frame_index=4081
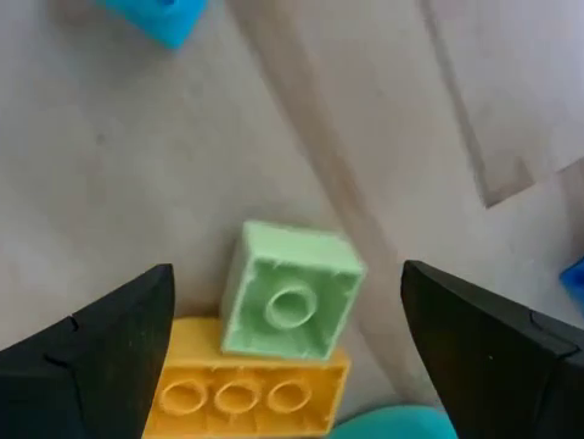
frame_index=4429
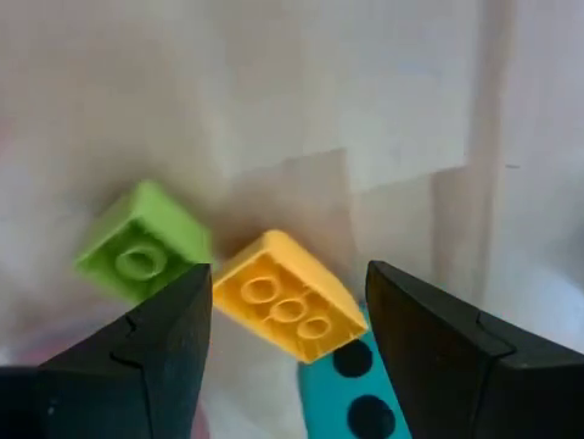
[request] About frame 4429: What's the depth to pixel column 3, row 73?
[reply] Roughly 10.5 cm from the viewpoint.
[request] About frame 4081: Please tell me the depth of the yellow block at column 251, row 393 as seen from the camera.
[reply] Close to 11.9 cm.
